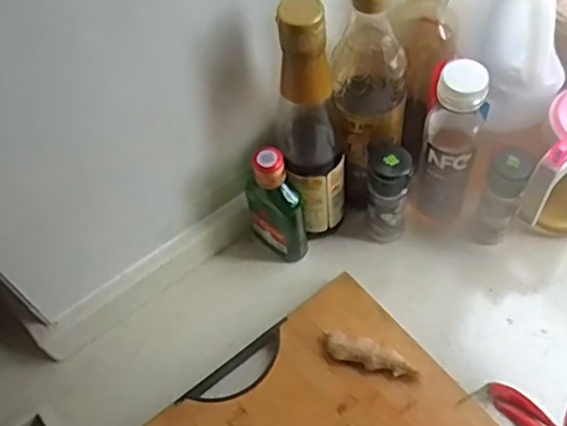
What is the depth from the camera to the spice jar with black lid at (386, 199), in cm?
62.0
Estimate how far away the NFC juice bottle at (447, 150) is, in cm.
59.1
